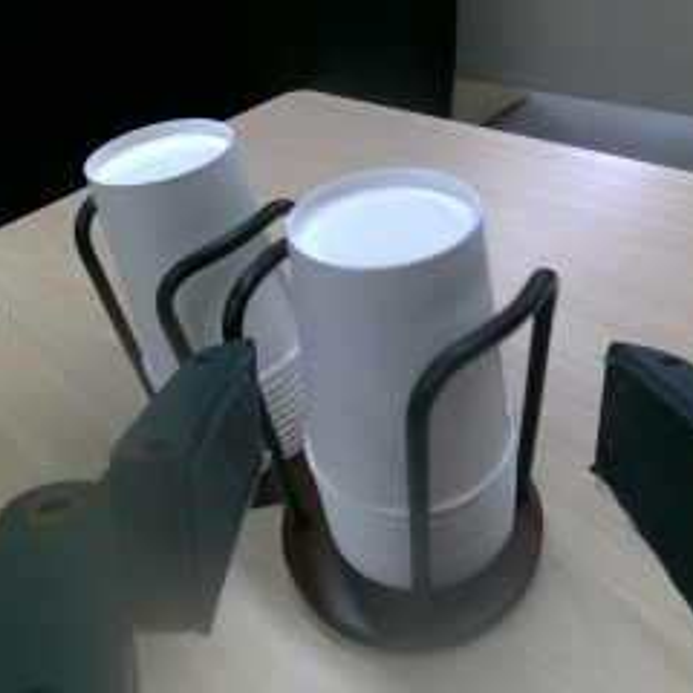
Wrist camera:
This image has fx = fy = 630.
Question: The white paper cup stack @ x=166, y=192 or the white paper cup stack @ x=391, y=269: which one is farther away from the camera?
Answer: white paper cup stack @ x=166, y=192

